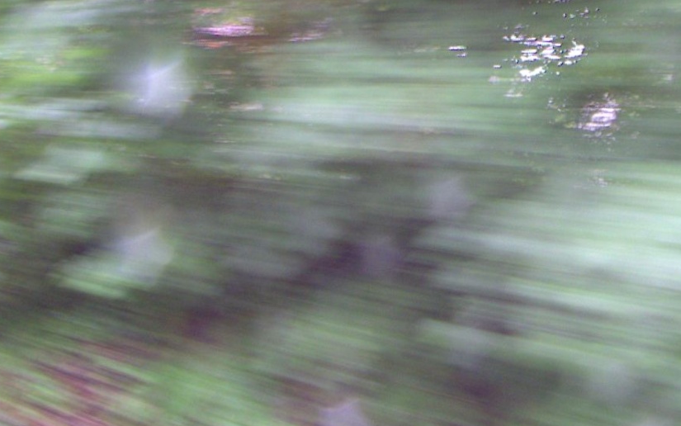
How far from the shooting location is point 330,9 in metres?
4.63

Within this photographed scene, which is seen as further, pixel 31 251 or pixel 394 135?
pixel 31 251

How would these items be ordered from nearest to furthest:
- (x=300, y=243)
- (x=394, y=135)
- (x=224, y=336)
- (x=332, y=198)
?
(x=394, y=135)
(x=332, y=198)
(x=300, y=243)
(x=224, y=336)

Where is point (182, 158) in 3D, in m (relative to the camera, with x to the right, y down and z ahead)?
(-0.80, -0.27, 4.51)

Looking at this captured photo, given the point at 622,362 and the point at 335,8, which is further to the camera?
the point at 335,8

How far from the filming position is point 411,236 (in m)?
3.94

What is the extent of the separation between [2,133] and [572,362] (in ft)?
14.3

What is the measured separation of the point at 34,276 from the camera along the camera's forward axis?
6.73 metres

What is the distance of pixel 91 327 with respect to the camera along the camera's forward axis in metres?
5.47

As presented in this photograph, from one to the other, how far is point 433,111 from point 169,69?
184 cm

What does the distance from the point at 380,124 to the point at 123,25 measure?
1.78 meters

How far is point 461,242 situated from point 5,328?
3.21 m

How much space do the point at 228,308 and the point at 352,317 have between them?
6.19 feet

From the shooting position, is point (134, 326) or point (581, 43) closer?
point (581, 43)

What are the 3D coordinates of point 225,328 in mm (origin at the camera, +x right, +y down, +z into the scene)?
(-678, 686, 5159)

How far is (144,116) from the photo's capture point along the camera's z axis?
14.8 feet

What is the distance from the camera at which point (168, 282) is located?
18.8ft

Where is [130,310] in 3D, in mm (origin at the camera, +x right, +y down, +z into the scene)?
(-1325, 615, 5601)

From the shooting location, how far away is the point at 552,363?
3.73 metres

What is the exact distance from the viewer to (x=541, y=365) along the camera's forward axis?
3774 mm

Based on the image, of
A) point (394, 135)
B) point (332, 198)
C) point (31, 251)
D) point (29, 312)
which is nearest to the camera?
point (394, 135)

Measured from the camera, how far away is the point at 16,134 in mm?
5878

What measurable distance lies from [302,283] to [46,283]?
2.14 m
